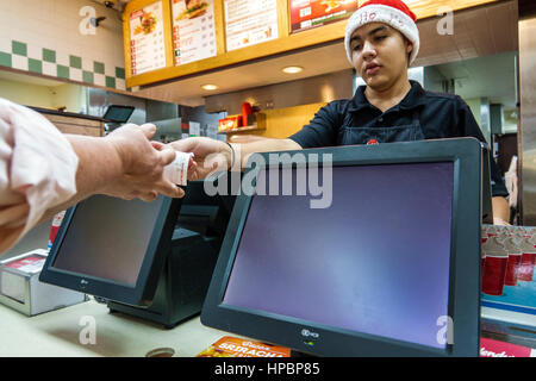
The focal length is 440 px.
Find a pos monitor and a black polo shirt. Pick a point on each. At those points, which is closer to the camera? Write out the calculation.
Pos monitor: pixel (356, 250), depth ≈ 61.1 cm
Black polo shirt: pixel (402, 114), depth ≈ 118.8 cm
Comparison: 61.1 < 118.8
Answer: pos monitor
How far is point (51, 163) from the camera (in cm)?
50.5
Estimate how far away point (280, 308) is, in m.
0.631
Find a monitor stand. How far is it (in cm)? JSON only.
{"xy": [180, 281], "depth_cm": 90.0}
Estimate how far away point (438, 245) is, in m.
0.564
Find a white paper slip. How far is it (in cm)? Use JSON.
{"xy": [178, 169], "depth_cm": 79.5}
